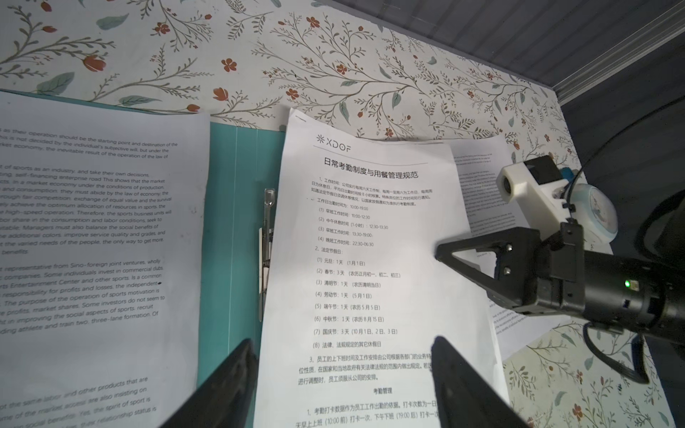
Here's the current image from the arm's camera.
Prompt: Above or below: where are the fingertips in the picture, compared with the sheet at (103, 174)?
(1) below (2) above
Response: (1)

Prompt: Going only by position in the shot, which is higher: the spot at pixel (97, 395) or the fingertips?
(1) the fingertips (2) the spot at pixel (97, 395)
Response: (1)

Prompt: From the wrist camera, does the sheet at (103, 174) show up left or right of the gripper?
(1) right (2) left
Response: (2)

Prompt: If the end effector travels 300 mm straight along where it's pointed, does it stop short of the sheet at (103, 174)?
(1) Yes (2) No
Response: (2)

